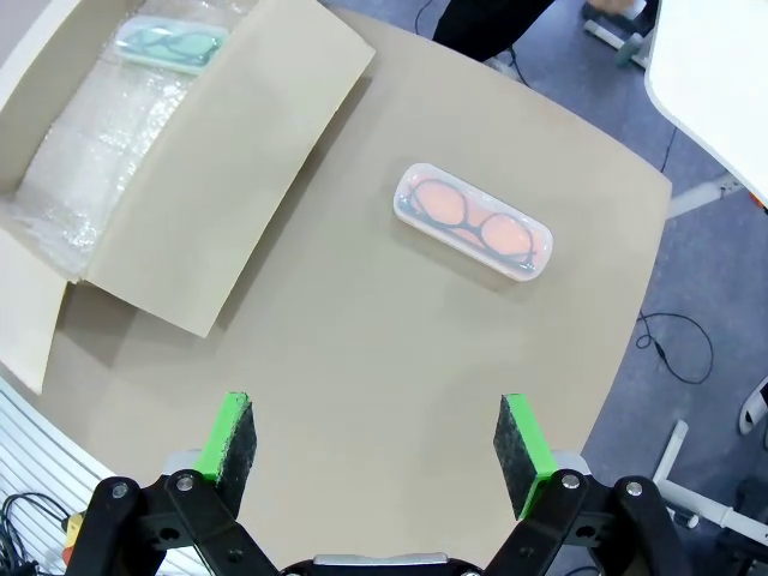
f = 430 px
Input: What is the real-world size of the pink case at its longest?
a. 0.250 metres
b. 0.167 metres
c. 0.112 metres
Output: b. 0.167 metres
